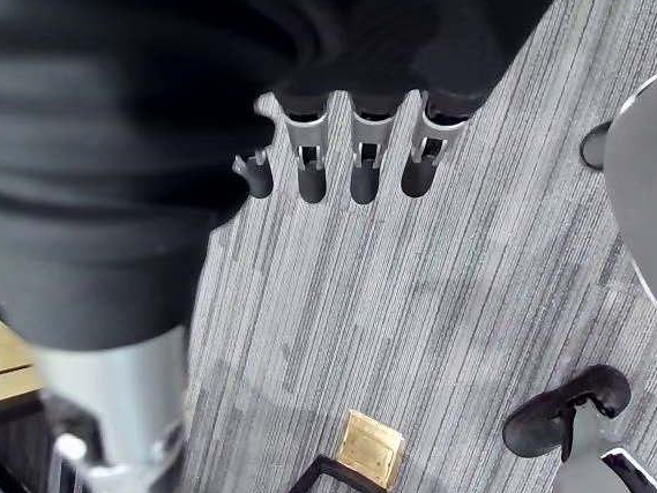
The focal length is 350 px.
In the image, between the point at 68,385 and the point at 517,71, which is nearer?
the point at 68,385

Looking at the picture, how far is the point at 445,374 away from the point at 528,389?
0.399 ft

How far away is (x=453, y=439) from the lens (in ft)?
1.96

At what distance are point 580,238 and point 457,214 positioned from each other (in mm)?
173

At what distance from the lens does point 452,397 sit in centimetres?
59.9

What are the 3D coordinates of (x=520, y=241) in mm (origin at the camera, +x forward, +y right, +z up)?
(564, 300, 7)

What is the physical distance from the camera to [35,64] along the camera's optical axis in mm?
38

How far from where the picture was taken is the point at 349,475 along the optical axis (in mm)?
649

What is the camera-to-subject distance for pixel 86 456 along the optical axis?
0.221 ft

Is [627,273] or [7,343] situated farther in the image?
[7,343]

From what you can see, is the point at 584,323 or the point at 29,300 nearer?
the point at 29,300

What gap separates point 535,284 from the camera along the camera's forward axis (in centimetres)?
55.6

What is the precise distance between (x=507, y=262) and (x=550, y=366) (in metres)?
0.17

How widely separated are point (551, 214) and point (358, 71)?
0.58 meters

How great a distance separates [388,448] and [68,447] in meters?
0.67

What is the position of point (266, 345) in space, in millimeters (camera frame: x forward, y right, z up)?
(735, -134, -212)

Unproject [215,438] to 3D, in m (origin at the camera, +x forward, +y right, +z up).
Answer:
(0.788, -0.262, -0.443)

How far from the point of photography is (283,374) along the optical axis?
71.9cm

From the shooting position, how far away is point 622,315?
51.4 cm

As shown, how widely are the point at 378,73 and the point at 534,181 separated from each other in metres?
0.57

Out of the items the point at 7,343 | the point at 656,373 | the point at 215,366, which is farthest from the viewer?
the point at 7,343

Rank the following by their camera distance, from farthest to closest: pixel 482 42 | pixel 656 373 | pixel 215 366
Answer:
pixel 215 366, pixel 656 373, pixel 482 42

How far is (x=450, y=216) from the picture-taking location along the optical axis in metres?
0.60
